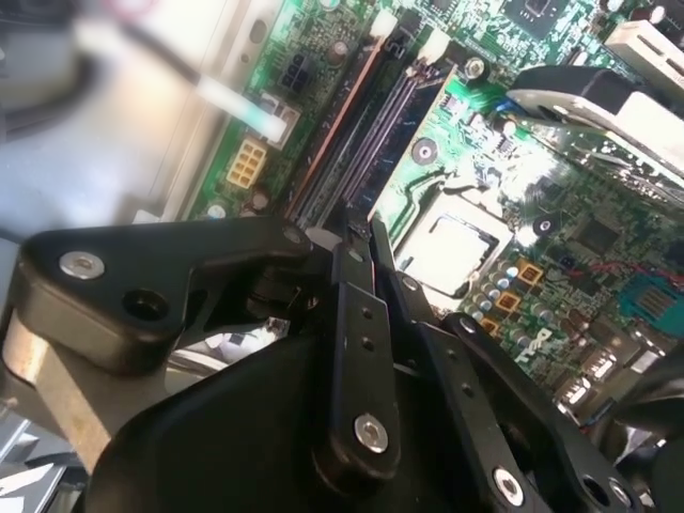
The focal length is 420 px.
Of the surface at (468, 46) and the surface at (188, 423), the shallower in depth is the surface at (188, 423).
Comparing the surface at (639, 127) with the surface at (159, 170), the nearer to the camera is the surface at (639, 127).
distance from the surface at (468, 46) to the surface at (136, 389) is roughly 174 mm
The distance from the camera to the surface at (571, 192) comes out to 206 mm.
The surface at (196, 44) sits 178 mm from the camera.
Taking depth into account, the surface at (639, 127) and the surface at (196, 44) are 167 mm apart.
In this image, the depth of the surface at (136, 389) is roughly 66 mm.
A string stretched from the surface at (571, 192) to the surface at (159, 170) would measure 199 mm.
